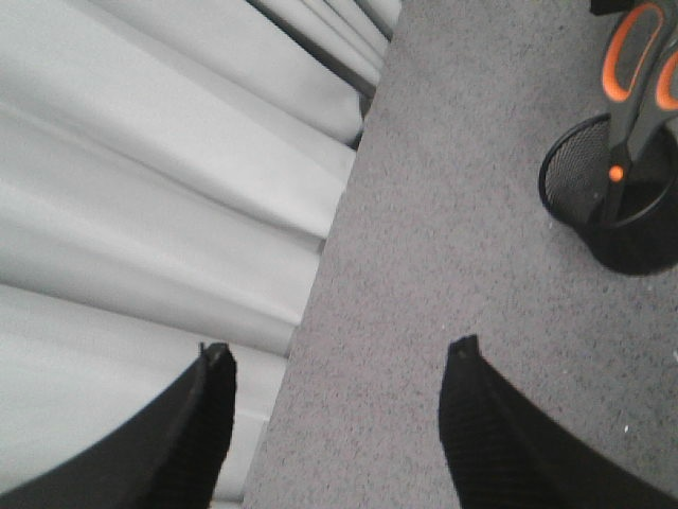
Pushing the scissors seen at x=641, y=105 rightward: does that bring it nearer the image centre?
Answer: no
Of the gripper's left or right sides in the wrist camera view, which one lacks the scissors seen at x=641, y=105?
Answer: left
